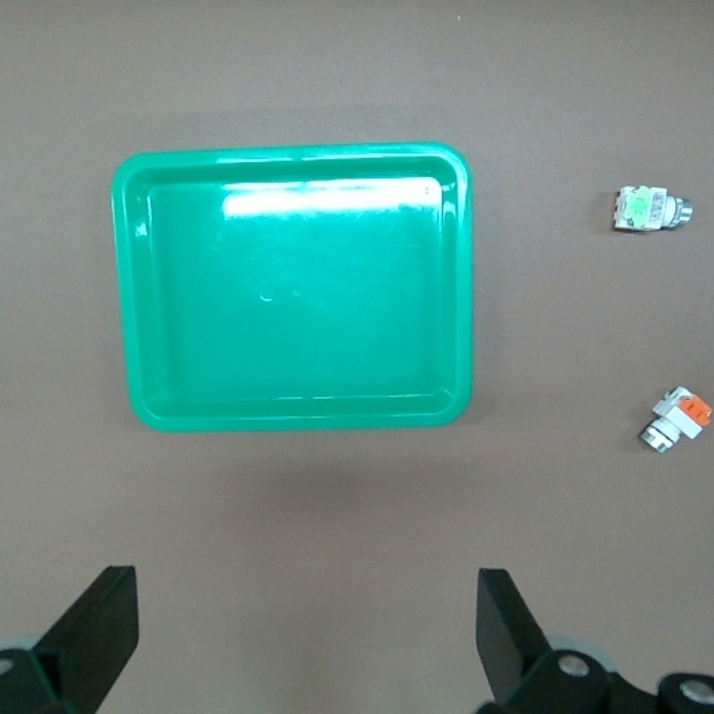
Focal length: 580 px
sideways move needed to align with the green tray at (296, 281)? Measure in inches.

1.5 in left.

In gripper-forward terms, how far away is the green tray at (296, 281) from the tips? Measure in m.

Roughly 0.413 m.

